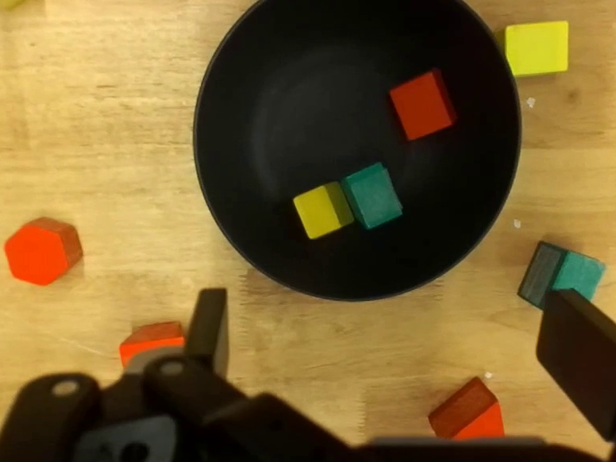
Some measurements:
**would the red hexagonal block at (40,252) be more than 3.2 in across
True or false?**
False

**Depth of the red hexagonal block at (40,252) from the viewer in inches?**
13.8

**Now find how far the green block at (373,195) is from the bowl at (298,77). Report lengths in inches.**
3.4

